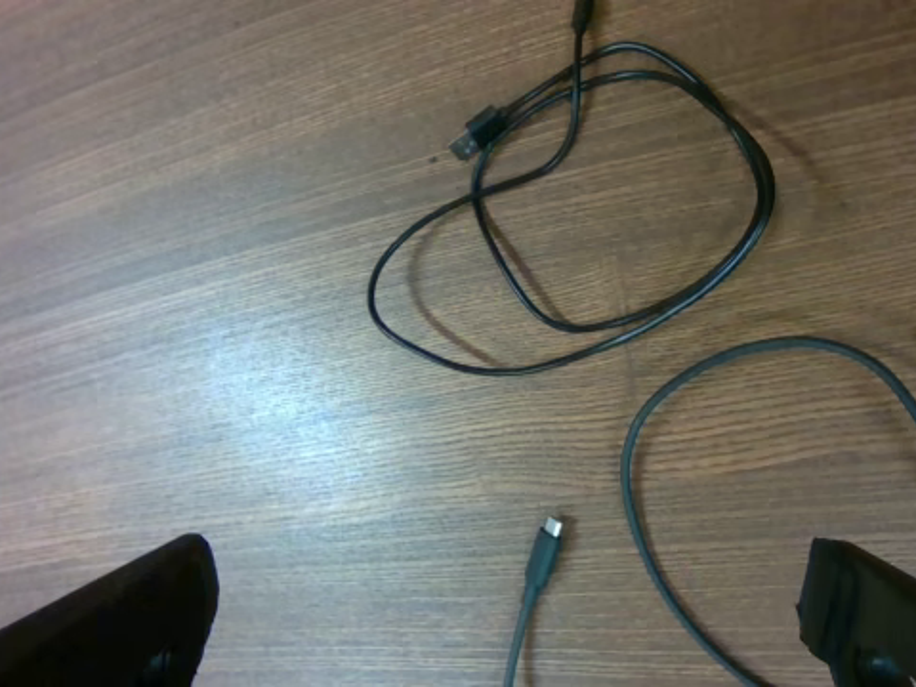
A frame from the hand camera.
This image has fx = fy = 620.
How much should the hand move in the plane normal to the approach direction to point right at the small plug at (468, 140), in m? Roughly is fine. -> left: 0.03 meters / up: 0.04 meters
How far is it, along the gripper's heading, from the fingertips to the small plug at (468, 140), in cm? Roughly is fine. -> 24 centimeters
